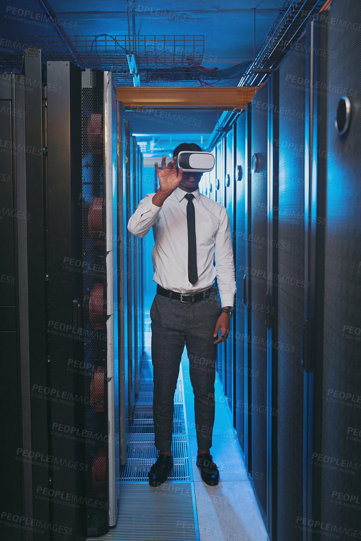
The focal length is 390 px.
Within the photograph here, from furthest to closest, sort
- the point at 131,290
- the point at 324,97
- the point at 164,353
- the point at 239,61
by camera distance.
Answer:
the point at 239,61 → the point at 131,290 → the point at 164,353 → the point at 324,97

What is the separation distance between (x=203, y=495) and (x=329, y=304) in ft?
5.22

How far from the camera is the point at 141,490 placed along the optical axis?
228 cm

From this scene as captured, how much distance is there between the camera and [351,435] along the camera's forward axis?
106 cm

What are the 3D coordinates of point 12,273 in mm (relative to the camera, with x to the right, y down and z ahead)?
(-755, 15, 1771)

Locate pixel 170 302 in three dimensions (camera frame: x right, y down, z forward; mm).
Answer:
(-58, 186, 2307)

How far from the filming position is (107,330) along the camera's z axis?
1.91 metres

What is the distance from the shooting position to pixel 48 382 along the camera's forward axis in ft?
5.94

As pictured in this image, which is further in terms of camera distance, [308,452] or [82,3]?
[82,3]

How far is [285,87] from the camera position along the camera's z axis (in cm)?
158

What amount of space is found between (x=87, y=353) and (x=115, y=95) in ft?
4.30

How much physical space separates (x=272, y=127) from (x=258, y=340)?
1089 mm

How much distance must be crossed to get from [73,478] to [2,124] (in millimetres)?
1628

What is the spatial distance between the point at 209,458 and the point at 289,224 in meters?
1.62

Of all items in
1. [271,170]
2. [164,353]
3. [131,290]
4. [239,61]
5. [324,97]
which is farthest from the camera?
[239,61]

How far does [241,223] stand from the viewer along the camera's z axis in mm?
2650

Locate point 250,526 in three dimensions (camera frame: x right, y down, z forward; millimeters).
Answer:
(354, 1300, 2000)

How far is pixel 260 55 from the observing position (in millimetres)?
2545

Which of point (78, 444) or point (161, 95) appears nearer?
point (78, 444)

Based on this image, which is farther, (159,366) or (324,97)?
(159,366)

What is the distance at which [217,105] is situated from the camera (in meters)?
2.78

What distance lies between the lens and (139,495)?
2240 mm

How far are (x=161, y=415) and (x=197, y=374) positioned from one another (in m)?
0.34
